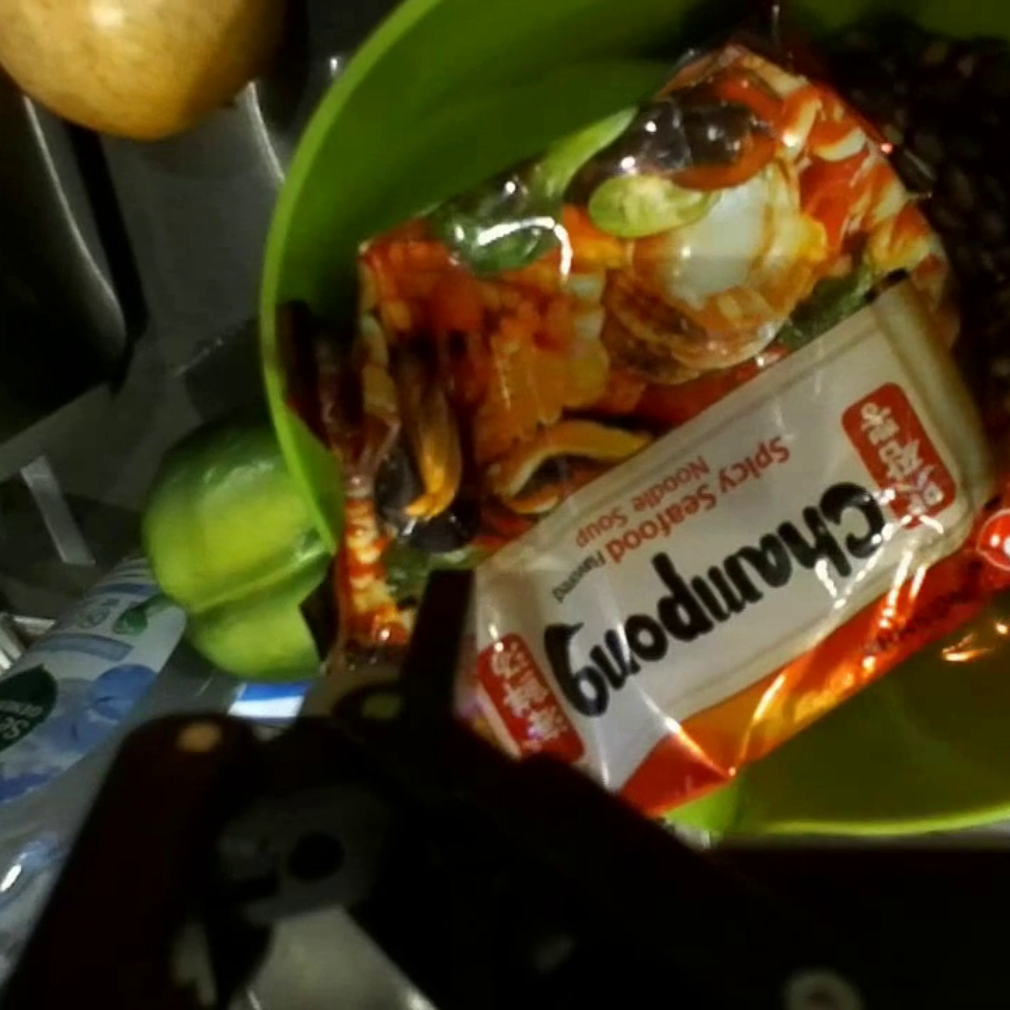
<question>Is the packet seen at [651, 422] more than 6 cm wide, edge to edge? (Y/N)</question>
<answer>Y</answer>
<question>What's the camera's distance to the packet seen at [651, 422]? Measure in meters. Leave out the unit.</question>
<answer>0.199</answer>
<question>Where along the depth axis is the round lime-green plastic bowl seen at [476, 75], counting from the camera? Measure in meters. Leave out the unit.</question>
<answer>0.198</answer>
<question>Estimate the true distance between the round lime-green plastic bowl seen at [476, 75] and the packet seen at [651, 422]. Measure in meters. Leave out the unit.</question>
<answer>0.075</answer>
